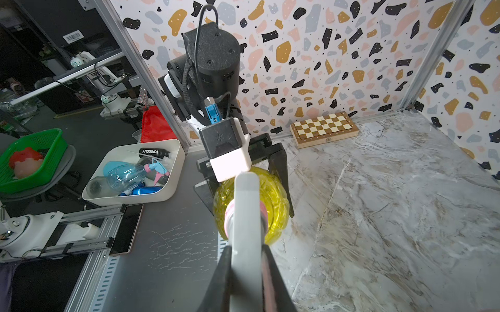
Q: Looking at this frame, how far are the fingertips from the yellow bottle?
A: The straight-line distance between the gripper tips and the yellow bottle is 4.5 inches.
